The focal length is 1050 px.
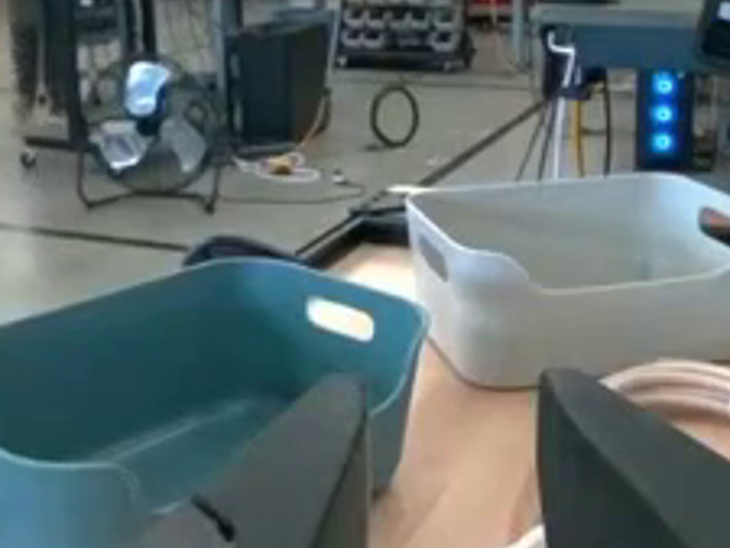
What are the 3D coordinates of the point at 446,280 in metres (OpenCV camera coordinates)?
(0.045, 0.003, 0.594)

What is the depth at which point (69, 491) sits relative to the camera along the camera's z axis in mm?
375

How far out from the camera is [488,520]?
46.4 cm

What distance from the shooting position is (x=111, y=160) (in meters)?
3.464

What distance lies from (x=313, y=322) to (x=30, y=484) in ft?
0.602

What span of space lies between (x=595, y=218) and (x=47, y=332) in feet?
1.215

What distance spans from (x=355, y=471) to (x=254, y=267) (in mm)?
462

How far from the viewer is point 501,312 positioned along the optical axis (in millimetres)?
557

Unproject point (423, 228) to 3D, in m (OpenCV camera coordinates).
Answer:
(0.033, -0.027, 0.609)

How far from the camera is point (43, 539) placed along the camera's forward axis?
38.7 cm

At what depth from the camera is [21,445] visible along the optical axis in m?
0.470

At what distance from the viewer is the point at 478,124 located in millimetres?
3872

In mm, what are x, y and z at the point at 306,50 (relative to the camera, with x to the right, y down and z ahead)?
(-218, -832, 3868)

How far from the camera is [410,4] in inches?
181.14

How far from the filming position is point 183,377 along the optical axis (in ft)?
1.743

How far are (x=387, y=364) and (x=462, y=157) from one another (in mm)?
3072
